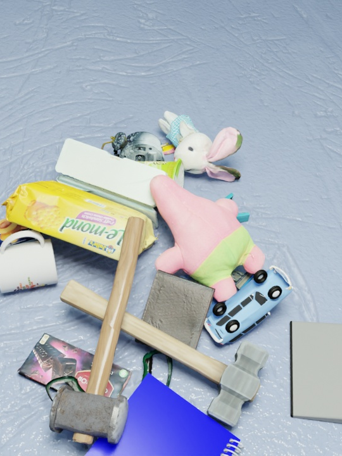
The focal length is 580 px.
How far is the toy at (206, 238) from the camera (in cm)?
97.2
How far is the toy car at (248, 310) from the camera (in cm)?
92.2
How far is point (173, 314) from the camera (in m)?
0.899
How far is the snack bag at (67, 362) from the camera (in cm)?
86.7
